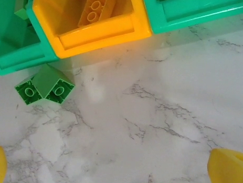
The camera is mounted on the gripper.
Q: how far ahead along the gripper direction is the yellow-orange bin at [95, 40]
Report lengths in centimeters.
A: 15.8 centimeters
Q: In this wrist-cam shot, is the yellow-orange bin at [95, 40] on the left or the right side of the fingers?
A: left
